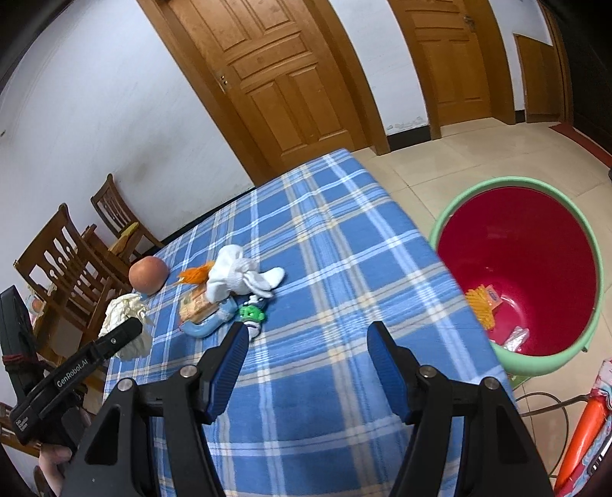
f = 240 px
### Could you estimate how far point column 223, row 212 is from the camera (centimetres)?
Approximately 44.3 cm.

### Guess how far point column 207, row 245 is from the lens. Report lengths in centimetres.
Approximately 38.6 cm.

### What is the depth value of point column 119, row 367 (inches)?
Approximately 11.2 in.

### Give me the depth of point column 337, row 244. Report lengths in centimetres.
Approximately 25.1 cm.

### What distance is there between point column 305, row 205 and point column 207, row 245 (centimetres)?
Approximately 19.0 cm.

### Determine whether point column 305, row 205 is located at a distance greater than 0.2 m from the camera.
Yes.

